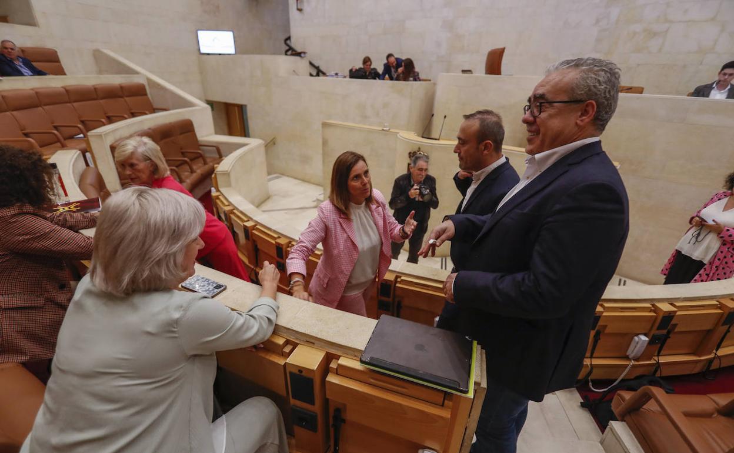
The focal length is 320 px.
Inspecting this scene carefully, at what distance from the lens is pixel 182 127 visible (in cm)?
554

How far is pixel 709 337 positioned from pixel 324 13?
407 inches

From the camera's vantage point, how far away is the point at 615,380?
228 centimetres

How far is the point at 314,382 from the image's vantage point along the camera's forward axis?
1.04 m

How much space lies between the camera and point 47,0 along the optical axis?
6133mm

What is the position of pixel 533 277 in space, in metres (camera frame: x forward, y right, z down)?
(0.91, 0.47, 0.15)

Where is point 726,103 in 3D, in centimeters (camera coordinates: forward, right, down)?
(379, 427, -146)

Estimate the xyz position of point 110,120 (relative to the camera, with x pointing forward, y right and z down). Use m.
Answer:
(5.79, -4.67, -1.93)

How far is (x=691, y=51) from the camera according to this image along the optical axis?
5.14m

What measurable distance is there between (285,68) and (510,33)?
537 cm

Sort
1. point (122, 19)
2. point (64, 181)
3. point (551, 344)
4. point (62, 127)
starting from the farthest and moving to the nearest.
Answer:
point (122, 19), point (62, 127), point (64, 181), point (551, 344)

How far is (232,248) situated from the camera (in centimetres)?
198

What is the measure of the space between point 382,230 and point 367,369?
3.09 feet

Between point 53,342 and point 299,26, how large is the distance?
10.6 meters

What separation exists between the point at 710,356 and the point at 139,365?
339 cm

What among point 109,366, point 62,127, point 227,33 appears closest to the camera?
point 109,366

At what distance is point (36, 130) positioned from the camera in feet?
14.8

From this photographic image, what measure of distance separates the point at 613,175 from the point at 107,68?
31.4 ft

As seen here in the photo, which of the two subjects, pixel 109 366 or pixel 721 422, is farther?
pixel 721 422

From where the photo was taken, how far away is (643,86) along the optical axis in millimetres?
5699

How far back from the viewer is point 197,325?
89cm

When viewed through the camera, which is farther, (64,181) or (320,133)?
(320,133)

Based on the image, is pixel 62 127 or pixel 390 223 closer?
pixel 390 223
